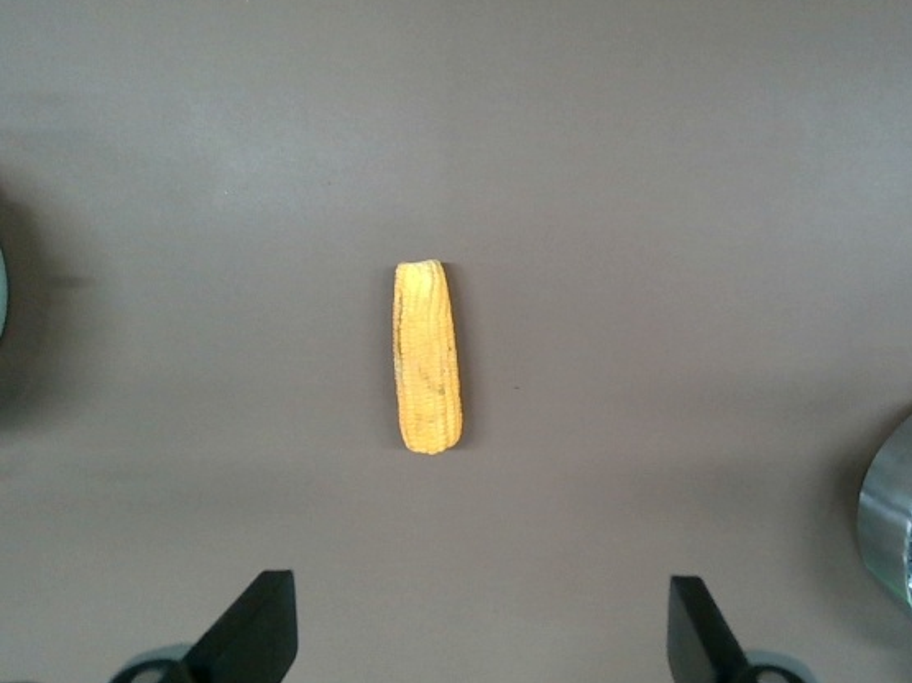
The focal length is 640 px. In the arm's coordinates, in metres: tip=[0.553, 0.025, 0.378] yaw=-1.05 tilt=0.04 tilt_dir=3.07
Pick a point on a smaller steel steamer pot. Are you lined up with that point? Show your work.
Smaller steel steamer pot: pixel (904, 521)
Going straight down, the gripper lands at: (522, 362)
Offset right in the image ~ 0.297 m
Offset up in the image ~ -0.117 m
Image right, in the arm's axes = (cos(yaw), sin(yaw)) = (cos(-1.05), sin(-1.05)) = (0.498, -0.867)
Image up, in the arm's axes = (-sin(yaw), cos(yaw)) = (0.867, 0.498)
Move = offset right * image right + offset up * image up = 0.297 * (0.498, -0.867) + (-0.117) * (0.867, 0.498) = (0.046, -0.316) m
Target = tip + move = (0.553, 0.025) + (0.046, -0.316) = (0.599, -0.291) m
Distance to move = sqrt(0.046**2 + (-0.316)**2) = 0.319 m
Lined up (within 0.02 m)? 0.319 >= 0.02, so no
